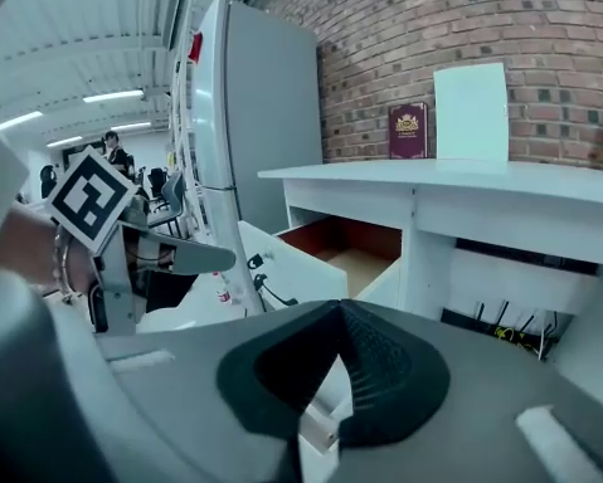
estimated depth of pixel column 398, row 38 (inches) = 16.8
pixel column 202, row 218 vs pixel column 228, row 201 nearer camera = pixel column 228, row 201
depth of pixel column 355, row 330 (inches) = 3.7
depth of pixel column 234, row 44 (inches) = 19.6
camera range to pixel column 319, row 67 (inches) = 30.9
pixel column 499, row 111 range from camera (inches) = 10.9
